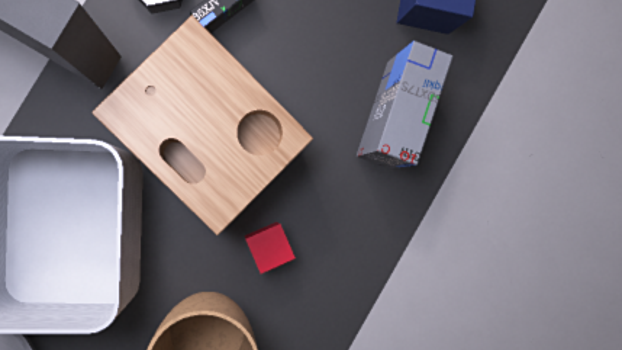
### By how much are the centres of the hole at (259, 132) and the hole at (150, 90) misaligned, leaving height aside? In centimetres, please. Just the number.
7.5

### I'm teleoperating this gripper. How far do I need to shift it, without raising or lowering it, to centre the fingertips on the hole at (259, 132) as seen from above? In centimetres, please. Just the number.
10.0

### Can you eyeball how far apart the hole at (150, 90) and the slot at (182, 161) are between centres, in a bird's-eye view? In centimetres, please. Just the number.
4.9

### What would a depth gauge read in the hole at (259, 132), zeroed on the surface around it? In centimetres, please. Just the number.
2.0

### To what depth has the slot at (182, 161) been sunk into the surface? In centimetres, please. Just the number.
2.9

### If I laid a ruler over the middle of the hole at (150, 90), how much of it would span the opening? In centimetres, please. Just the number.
0.7

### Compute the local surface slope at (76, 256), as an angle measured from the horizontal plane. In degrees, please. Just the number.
0

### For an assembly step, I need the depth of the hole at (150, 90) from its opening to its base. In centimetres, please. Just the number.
0.4

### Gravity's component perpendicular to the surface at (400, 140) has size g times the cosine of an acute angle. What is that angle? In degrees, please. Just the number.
0

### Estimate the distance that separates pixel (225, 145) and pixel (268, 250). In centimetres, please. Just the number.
8.8

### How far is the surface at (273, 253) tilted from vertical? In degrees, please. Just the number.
90

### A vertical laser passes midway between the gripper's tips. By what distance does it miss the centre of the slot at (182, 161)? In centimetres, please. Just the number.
8.7

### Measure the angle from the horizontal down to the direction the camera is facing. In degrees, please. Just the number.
81

